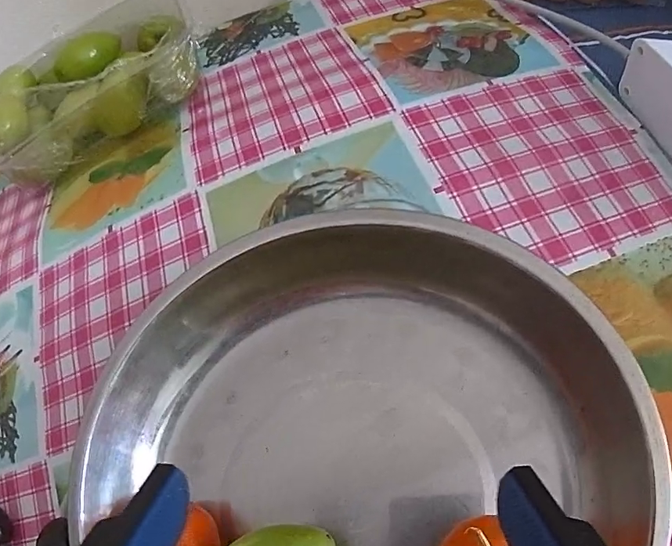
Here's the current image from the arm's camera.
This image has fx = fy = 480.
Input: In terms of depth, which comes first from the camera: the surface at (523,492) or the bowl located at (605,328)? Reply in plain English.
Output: Going with the surface at (523,492).
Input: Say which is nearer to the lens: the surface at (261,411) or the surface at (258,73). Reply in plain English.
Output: The surface at (261,411) is the nearer one.
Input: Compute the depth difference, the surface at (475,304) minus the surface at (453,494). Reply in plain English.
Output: The gap is 1.1 inches.
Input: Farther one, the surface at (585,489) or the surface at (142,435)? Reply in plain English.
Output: That would be the surface at (142,435).
